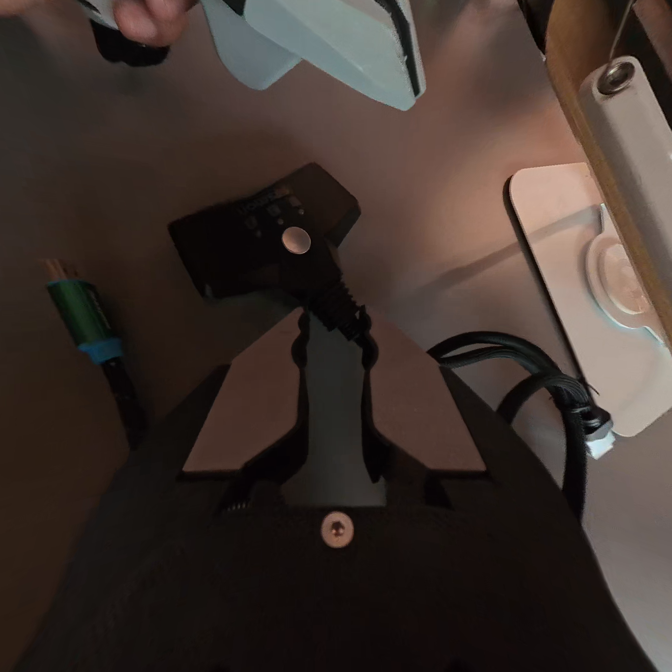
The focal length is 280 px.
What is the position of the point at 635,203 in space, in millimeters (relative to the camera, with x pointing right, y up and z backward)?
(134, 59, -126)

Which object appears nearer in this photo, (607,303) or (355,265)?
(355,265)

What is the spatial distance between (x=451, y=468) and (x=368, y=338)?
0.181 feet

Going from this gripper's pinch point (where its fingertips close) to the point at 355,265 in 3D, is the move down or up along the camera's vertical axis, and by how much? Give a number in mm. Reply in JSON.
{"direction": "up", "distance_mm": 29}

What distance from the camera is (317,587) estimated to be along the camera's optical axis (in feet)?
0.141

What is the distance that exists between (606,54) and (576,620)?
20.9 cm

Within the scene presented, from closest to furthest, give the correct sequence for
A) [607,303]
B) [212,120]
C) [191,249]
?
[191,249], [212,120], [607,303]

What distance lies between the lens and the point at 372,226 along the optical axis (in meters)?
0.180

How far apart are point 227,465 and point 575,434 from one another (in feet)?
0.577

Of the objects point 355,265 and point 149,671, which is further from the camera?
point 355,265

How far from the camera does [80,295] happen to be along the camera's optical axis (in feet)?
0.356

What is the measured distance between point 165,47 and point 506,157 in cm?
24.8

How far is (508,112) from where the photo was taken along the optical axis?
24.8 centimetres

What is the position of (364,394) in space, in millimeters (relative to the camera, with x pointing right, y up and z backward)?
(9, -18, -86)

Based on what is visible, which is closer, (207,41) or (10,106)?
(10,106)

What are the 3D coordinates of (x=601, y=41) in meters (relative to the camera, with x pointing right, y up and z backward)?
(0.121, 0.134, -0.128)

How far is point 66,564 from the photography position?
10.6cm

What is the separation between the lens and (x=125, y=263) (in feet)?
0.434

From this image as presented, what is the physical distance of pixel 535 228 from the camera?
224 mm

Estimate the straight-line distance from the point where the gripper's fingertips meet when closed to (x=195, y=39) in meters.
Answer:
0.180

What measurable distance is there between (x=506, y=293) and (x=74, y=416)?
0.258 m

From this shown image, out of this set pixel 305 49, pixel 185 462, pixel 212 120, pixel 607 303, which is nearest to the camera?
pixel 185 462

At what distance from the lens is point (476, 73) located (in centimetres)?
24.4

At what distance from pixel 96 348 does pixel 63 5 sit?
0.607 ft

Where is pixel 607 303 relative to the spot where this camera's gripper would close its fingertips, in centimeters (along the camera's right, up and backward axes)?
(21.9, 1.2, -7.4)

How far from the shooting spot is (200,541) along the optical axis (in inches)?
1.89

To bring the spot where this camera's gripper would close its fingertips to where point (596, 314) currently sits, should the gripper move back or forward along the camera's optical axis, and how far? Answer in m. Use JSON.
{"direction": "forward", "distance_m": 0.075}
